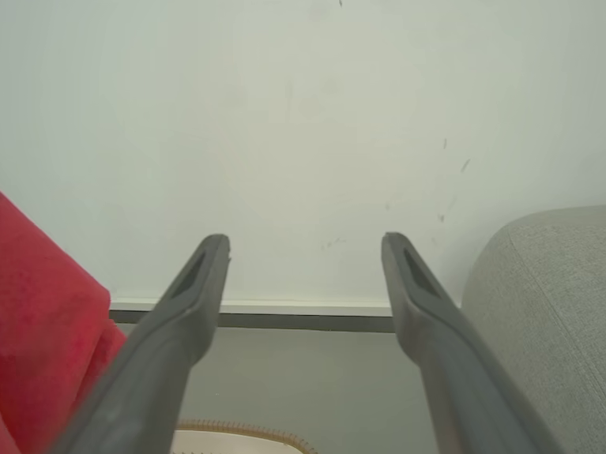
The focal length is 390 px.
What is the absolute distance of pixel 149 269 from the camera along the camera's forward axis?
79.9 centimetres

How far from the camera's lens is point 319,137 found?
0.60 meters

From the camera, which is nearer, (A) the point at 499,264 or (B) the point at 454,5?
(A) the point at 499,264

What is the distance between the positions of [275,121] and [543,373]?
48.2 cm

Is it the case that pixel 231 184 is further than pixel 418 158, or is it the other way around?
pixel 231 184

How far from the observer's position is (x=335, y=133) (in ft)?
1.95

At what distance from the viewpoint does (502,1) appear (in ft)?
1.55

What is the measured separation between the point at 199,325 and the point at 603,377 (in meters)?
0.31

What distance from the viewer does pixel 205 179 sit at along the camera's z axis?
67.6 centimetres

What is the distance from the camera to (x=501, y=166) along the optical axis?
561 mm

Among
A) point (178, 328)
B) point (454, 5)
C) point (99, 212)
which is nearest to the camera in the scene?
point (178, 328)

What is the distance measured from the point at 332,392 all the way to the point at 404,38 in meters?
0.56

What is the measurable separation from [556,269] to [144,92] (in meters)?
0.62

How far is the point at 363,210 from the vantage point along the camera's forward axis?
63.9 cm

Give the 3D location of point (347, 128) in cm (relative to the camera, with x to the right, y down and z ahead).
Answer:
(6.8, -15.1, 58.6)

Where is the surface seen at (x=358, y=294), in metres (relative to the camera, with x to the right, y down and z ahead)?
(0.105, 0.126, 0.718)

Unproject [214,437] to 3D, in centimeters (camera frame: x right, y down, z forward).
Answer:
(-10.7, 25.5, 46.1)

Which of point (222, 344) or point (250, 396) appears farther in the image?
point (222, 344)

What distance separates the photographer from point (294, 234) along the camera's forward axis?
27.09 inches

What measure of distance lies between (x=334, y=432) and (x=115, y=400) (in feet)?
1.97

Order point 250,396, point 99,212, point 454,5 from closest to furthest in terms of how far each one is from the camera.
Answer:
point 454,5, point 250,396, point 99,212

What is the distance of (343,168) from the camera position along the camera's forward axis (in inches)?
24.23

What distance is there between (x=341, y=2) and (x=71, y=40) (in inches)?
16.93
